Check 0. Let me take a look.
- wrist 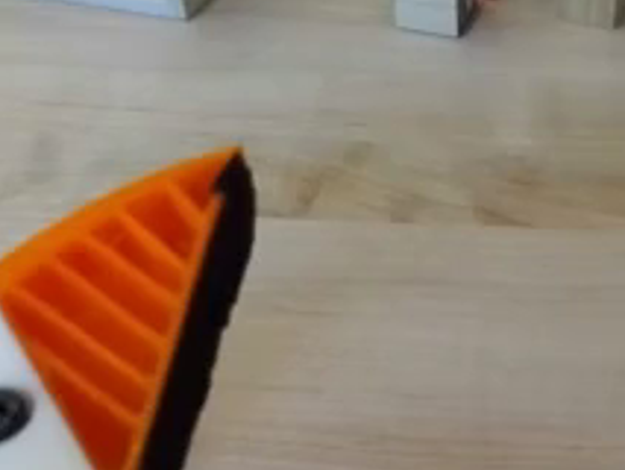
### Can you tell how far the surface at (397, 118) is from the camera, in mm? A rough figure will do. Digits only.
446

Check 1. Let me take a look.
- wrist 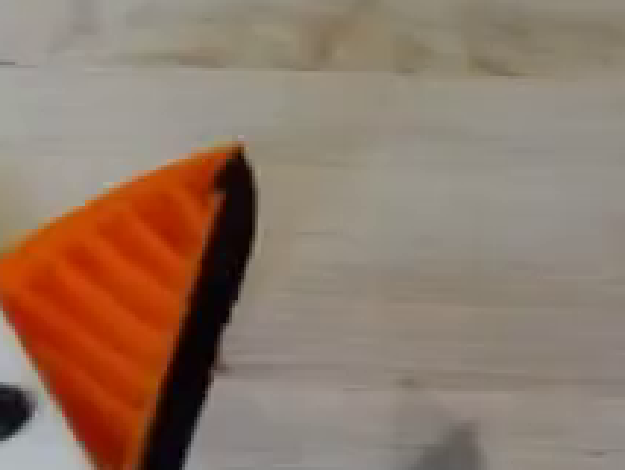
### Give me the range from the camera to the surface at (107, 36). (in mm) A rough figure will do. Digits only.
487

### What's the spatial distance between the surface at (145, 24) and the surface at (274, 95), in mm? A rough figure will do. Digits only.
72

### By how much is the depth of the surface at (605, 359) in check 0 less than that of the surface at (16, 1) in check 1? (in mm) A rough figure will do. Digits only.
155

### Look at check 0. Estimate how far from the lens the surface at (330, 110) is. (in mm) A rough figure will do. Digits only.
455

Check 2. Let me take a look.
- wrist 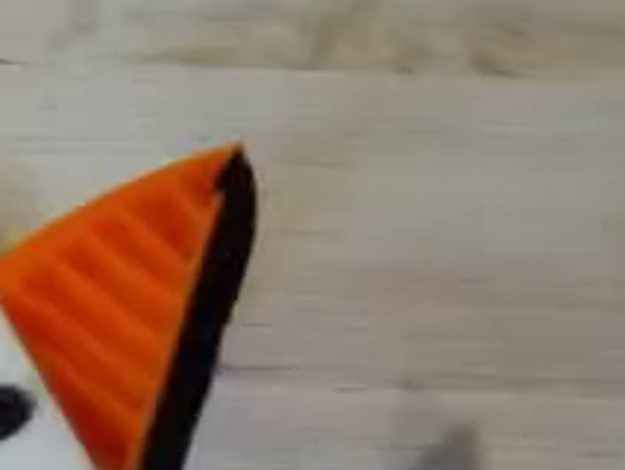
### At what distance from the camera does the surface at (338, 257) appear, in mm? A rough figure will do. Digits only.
426

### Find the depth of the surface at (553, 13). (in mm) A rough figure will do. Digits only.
459

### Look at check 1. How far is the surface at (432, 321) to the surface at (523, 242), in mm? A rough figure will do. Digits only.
48

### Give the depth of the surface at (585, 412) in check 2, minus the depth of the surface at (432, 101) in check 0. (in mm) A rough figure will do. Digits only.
-65

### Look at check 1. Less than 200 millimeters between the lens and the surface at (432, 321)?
no

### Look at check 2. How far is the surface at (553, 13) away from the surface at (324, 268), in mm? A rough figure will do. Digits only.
153

